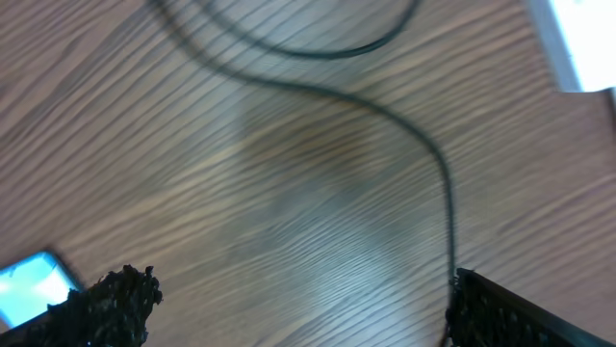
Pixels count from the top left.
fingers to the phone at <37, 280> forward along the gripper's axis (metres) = 0.124
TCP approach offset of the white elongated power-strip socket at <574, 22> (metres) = 0.146
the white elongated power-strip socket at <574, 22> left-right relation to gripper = right
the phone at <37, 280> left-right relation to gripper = left
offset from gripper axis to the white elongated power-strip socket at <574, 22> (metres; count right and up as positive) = (0.168, 0.076)
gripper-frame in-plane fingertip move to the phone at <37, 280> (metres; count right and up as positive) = (-0.225, -0.118)
